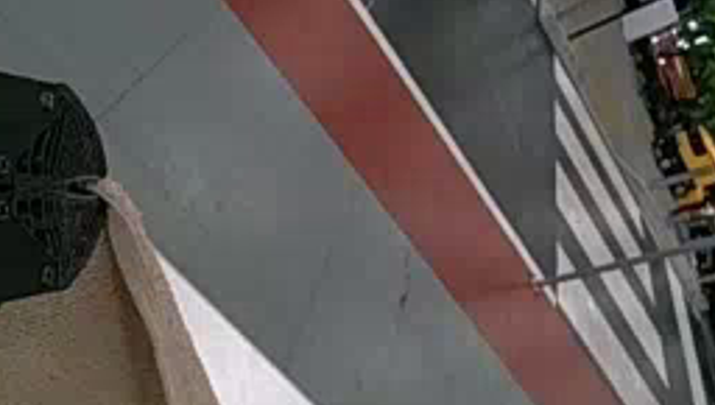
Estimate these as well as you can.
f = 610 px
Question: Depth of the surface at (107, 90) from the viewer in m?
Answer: 1.49

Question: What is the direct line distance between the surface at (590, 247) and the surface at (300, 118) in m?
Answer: 3.48

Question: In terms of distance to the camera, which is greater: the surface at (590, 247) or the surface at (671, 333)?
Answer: surface at (671, 333)

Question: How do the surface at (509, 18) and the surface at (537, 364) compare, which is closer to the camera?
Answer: surface at (537, 364)

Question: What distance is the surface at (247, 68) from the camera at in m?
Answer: 2.00

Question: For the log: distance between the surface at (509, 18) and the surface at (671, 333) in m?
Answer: 3.56

